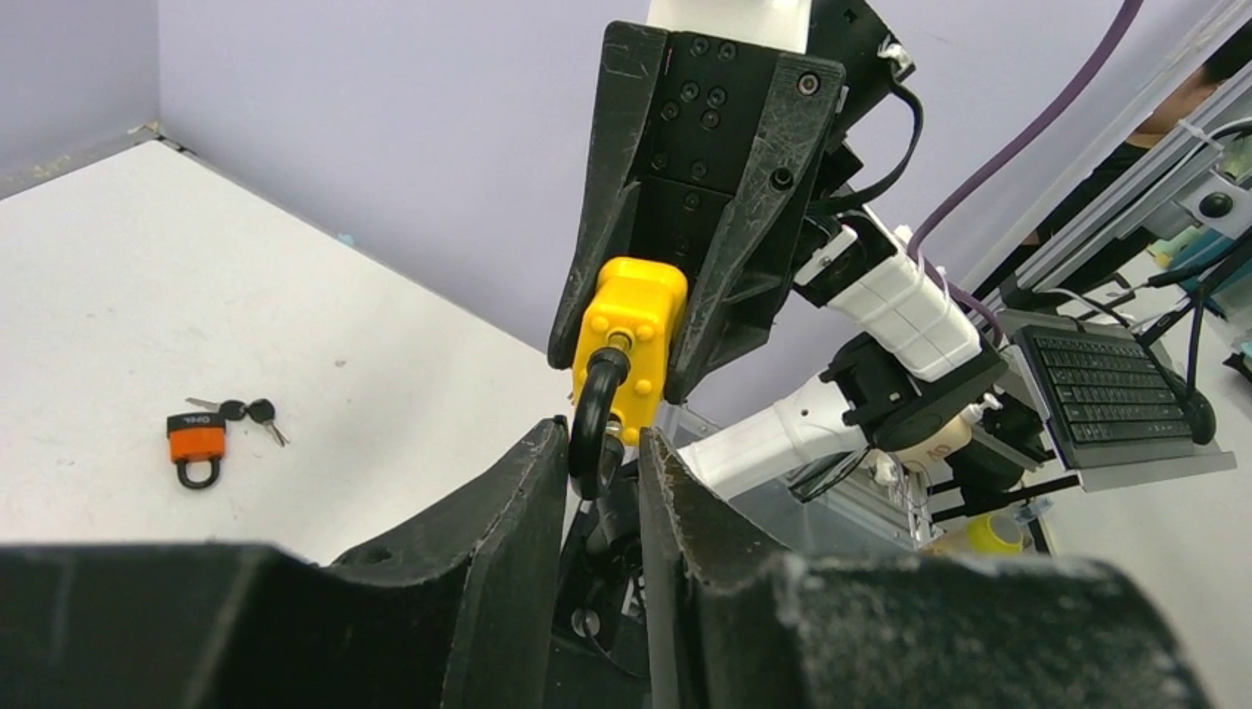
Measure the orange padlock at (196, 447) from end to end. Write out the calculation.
Physical span ~ 7.1 cm
Endpoints: (196, 412), (196, 489)
Apparent span = 489 - 412 = 77 px
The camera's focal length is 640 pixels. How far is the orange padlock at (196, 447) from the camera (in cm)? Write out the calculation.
Distance from the camera = focal length * physical span / apparent span = 640 * 7.1 / 77 = 59.0 cm
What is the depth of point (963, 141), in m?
0.686
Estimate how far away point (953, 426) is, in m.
1.067
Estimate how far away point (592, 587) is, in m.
0.666
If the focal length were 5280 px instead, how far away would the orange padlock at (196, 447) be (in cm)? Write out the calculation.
Distance from the camera = focal length * physical span / apparent span = 5280 * 7.1 / 77 = 486.9 cm
